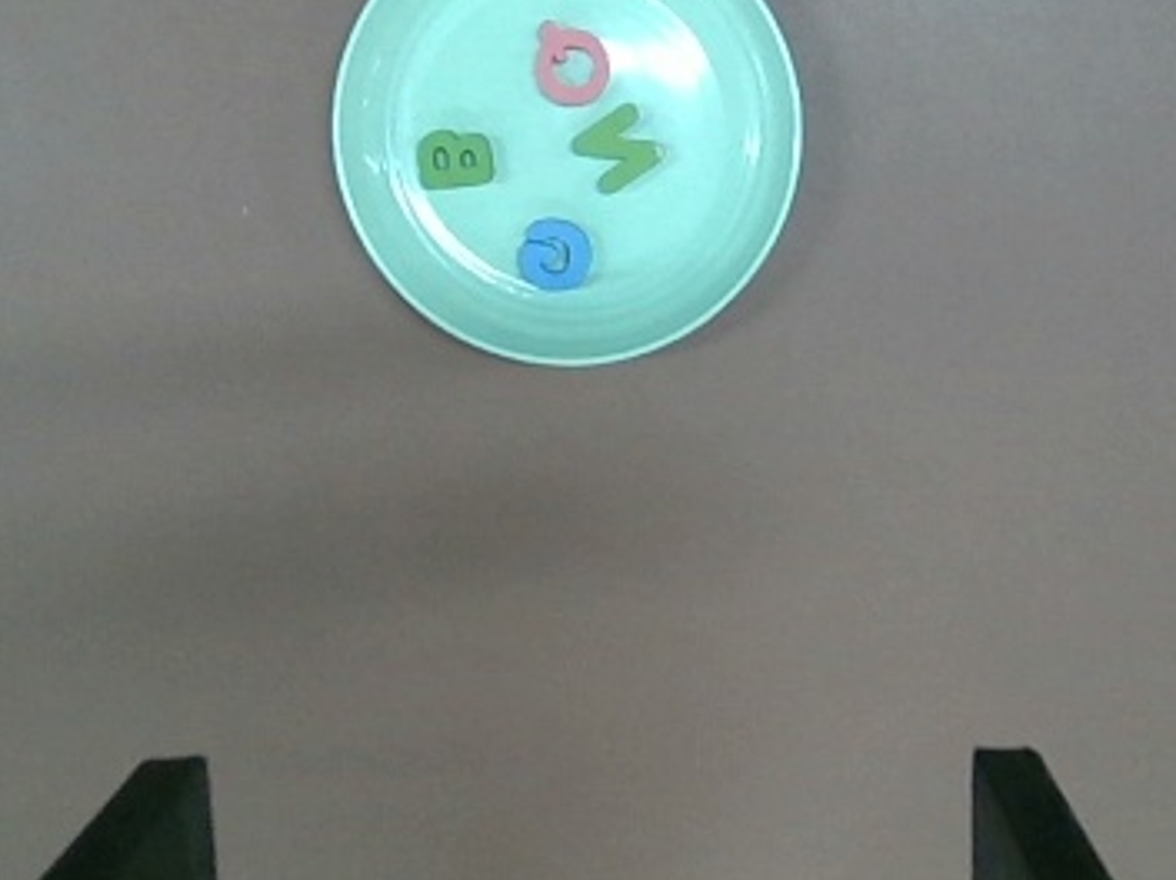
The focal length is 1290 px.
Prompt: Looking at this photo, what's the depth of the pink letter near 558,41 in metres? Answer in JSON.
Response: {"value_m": 0.559}

